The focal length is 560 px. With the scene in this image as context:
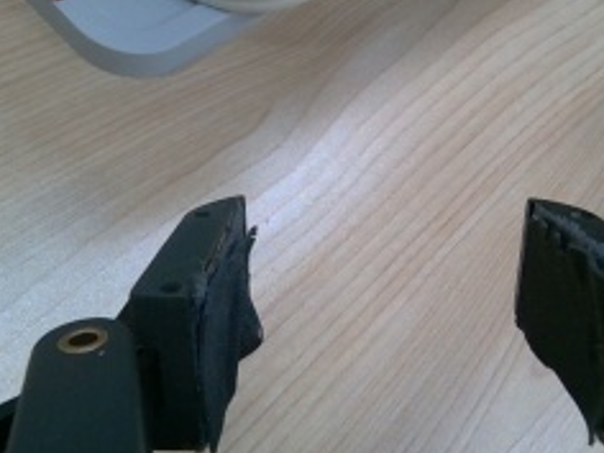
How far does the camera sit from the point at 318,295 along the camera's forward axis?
0.172 m

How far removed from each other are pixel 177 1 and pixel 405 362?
0.138m

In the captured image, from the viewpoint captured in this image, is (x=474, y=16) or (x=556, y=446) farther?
(x=474, y=16)

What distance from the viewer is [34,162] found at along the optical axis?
161 millimetres

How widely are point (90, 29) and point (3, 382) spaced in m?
0.103

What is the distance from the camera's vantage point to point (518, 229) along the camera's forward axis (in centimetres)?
20.7

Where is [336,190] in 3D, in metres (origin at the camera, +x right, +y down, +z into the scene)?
(0.012, -0.012, 0.188)

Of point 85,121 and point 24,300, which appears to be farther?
point 85,121

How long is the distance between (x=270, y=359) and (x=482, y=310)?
0.078m

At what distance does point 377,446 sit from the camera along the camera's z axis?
16.0 cm

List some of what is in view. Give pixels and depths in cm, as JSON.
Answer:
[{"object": "grey shoe rack", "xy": [124, 29], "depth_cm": 17.3}]

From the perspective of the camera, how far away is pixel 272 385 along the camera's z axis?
0.158 meters

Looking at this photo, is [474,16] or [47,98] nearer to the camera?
[47,98]

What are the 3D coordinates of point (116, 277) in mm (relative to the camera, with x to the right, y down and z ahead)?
(-51, 14, 156)

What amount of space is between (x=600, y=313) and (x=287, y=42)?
0.158 meters

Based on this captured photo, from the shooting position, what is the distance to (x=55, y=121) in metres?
0.167

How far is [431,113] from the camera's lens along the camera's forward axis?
8.45 inches

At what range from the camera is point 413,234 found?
0.191 metres
